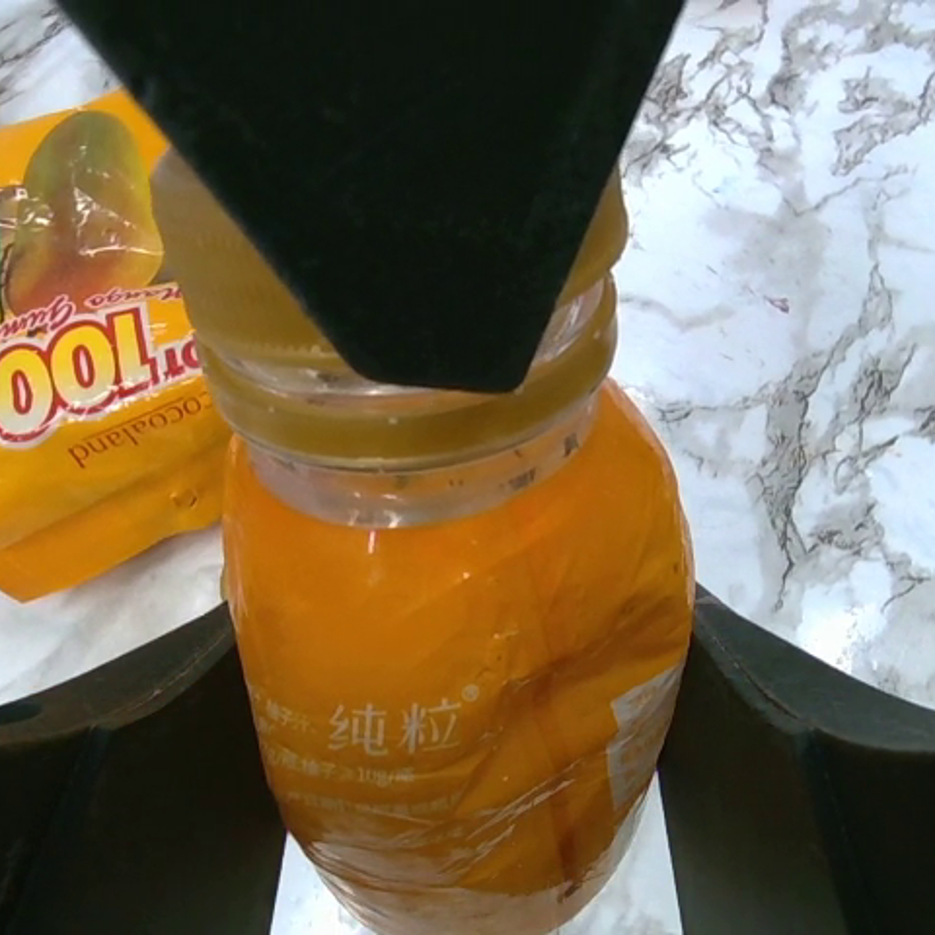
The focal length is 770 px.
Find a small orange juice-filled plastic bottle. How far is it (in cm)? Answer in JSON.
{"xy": [462, 579], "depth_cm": 7.0}
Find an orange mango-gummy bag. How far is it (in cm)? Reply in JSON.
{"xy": [55, 429], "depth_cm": 20.7}
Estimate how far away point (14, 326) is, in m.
0.214
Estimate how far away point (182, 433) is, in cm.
22.2
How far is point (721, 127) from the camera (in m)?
0.350
